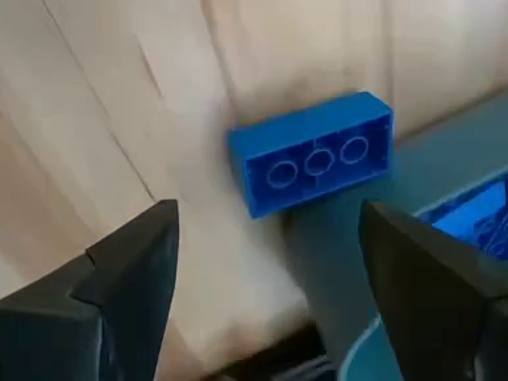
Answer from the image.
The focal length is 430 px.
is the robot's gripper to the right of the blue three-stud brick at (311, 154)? No.
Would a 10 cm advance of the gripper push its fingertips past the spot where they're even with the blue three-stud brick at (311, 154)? Yes.
